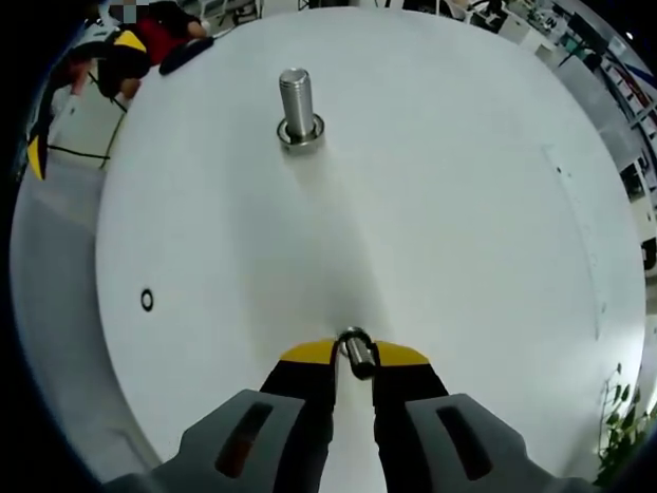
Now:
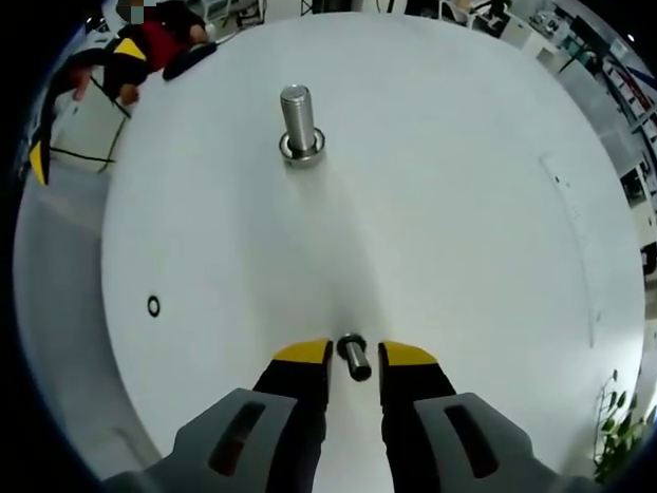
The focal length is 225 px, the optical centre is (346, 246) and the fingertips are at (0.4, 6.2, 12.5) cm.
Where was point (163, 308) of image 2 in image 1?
[156, 302]
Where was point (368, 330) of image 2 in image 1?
[369, 327]
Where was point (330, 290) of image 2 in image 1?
[328, 286]
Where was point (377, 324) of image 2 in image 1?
[378, 321]
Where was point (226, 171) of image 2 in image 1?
[222, 161]
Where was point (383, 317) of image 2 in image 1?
[384, 314]
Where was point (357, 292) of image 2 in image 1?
[357, 287]
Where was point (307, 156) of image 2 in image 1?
[306, 141]
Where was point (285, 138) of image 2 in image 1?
[283, 124]
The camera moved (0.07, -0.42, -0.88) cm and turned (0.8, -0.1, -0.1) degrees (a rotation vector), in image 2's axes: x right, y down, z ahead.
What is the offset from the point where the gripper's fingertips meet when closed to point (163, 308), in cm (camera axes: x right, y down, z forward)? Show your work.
In image 1: (156, 302)
Lens distortion: too large to triangulate
Depth by eye ≈ 13.6 cm
Right of the camera ≈ -15.3 cm
Down from the camera ≈ 5.2 cm
From the fingertips = (right, down, depth) − fingertips = (-15.3, 5.2, 13.6) − (0.4, 6.2, 12.5) = (-15.7, -1.0, 1.1) cm
Would the fingertips close on that exact spot? no
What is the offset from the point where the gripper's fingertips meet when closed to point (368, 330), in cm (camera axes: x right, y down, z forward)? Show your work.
In image 1: (369, 327)
Lens distortion: small
Without the rotation = (369, 327) rotated by (-0.8, 0.1, 0.1) degrees = (369, 331)
Disparity in x = 369 − 368 = 1 px, too small to triangulate
Depth by eye ≈ 14.5 cm
Right of the camera ≈ 1.5 cm
Down from the camera ≈ 5.8 cm
From the fingertips = (right, down, depth) − fingertips = (1.5, 5.8, 14.5) − (0.4, 6.2, 12.5) = (1.1, -0.4, 2.0) cm
Would the fingertips close on that exact spot? no
